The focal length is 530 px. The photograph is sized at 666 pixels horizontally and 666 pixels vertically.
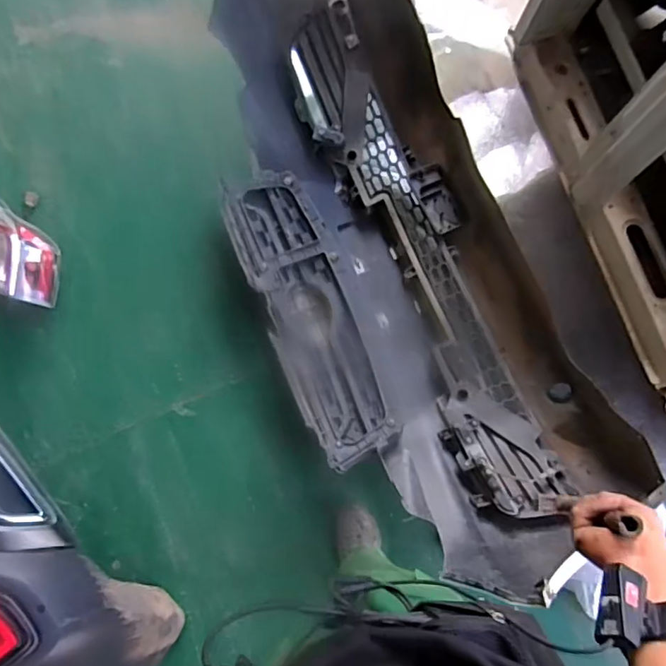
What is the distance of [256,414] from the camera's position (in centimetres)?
144.1

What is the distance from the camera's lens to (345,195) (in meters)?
1.53

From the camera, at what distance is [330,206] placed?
5.027 feet

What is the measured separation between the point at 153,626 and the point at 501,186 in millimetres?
1450

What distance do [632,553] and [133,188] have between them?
1.52m

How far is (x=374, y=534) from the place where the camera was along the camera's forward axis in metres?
1.30

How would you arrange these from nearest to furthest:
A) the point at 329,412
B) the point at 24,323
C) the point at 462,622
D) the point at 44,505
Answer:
the point at 462,622, the point at 44,505, the point at 329,412, the point at 24,323

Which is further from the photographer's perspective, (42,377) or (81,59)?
(81,59)

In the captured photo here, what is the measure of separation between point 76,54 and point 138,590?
1.54 meters

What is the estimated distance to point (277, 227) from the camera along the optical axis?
1.46 m

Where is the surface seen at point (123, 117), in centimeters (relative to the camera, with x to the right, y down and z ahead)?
(-63.4, -62.8, 165.3)

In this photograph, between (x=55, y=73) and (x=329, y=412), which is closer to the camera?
(x=329, y=412)

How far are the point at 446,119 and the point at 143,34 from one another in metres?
0.97

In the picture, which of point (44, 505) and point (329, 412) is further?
point (329, 412)

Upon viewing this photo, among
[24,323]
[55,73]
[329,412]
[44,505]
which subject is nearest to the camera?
[44,505]

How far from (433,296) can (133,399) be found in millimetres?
860

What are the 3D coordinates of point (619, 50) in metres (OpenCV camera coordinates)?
(0.601, -0.581, 1.217)

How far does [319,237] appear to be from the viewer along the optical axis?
1450 mm

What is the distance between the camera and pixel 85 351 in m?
1.48

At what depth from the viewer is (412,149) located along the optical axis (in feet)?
4.95

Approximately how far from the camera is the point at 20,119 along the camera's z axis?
1610 millimetres

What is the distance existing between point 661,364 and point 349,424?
68.9 centimetres

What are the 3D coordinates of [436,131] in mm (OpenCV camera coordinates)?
(262, -505, 1451)
